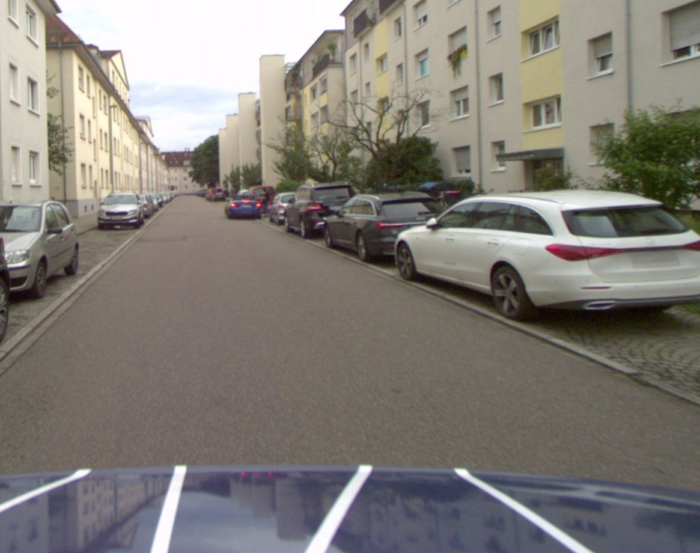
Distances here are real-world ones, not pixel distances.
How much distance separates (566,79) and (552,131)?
189 cm

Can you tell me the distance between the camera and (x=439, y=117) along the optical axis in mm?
29560

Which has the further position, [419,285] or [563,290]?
[419,285]

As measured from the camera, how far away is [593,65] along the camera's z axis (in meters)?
19.8

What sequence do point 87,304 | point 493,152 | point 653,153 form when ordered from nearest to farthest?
point 87,304 → point 653,153 → point 493,152

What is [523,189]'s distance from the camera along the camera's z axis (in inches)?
937

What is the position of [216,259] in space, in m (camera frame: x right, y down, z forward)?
(-3.23, -0.34, 13.01)

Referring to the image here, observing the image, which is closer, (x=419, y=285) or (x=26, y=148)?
(x=419, y=285)

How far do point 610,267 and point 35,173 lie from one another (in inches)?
848

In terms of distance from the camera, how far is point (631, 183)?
13807 mm

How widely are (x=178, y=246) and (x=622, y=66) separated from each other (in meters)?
14.2

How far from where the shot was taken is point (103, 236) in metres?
19.0

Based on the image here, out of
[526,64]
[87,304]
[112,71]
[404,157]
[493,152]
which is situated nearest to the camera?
[87,304]

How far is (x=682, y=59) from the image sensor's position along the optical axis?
57.0 feet

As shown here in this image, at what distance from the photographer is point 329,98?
48539 mm

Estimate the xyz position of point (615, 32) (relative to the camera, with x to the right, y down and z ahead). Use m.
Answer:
(7.55, -7.36, 18.56)

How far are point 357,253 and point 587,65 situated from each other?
1197cm

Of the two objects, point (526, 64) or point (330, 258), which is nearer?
point (330, 258)

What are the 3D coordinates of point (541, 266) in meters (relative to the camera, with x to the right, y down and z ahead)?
(1.92, -0.15, 6.84)

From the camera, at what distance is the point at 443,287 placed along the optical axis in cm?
888

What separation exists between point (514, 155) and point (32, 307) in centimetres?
1887

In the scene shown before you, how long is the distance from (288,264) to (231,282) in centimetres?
283

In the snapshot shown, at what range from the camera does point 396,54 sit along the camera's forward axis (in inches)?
1338
